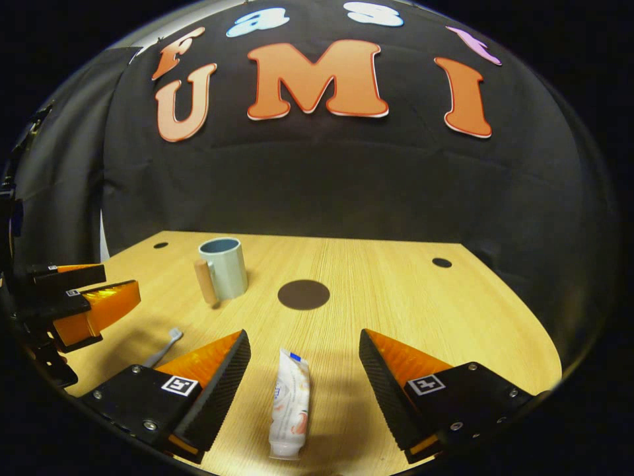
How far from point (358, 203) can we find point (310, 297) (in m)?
0.31

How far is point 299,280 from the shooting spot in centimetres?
40.1

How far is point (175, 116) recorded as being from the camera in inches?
18.44

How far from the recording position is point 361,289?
371mm

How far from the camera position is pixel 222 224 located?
2.121 feet

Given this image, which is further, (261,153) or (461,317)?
(261,153)

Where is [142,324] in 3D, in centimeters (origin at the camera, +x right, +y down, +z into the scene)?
(-29.0, 16.5, 23.6)

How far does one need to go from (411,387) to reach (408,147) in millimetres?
522

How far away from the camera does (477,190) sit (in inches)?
17.26

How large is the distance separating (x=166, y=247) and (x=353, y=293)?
1.878ft

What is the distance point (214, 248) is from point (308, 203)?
0.982ft

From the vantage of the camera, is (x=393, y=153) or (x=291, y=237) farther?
(x=291, y=237)

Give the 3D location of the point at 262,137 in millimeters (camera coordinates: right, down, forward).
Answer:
(-138, -302, 486)

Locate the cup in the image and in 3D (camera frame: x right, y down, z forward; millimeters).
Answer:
[223,267], at (-148, 53, 310)

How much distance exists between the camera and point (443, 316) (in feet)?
0.92

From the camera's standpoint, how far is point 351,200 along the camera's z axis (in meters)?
0.54

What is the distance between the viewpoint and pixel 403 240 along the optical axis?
573 millimetres

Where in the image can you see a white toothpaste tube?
[288,405]
